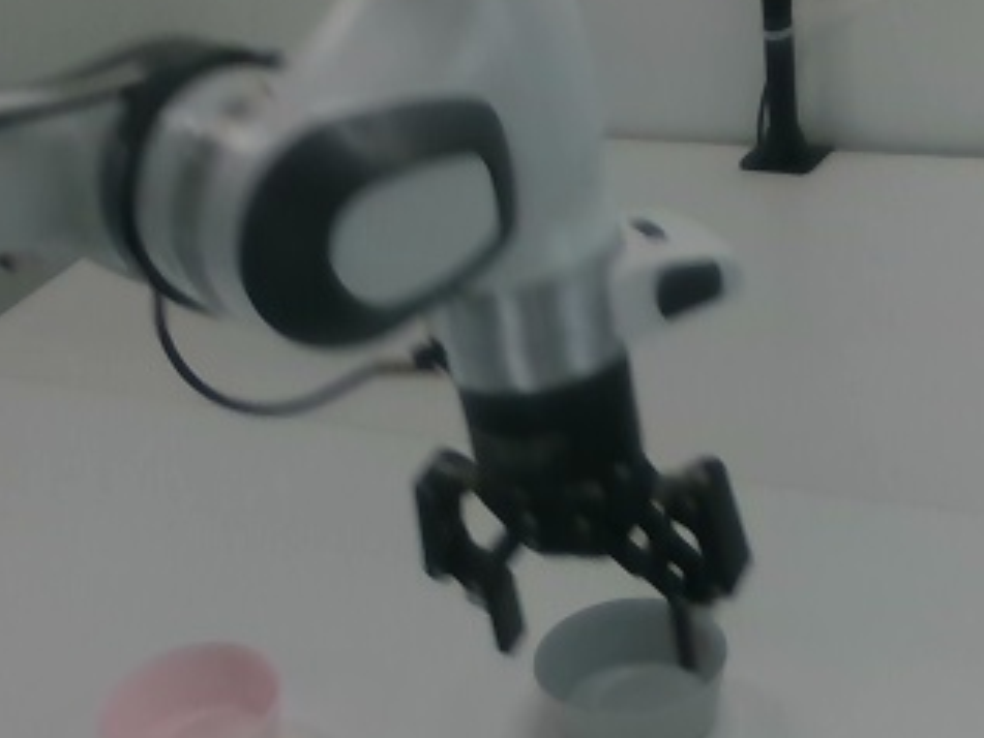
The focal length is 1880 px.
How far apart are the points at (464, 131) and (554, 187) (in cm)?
5.9
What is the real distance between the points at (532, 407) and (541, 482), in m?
0.037
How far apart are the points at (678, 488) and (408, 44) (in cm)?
23.3
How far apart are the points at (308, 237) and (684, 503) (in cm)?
22.7
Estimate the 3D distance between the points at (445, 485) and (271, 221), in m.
0.230
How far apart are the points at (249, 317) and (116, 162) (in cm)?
8.7
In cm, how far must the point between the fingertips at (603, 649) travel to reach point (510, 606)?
4.9
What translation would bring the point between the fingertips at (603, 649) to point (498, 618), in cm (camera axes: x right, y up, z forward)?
-4.9, 1.5, -0.3
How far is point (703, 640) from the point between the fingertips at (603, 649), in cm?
5.6
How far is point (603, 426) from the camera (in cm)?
78.0
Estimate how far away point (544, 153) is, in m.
0.702
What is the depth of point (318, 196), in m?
0.639
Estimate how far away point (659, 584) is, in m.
0.830
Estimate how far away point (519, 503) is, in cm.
83.2
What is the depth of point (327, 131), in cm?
64.4
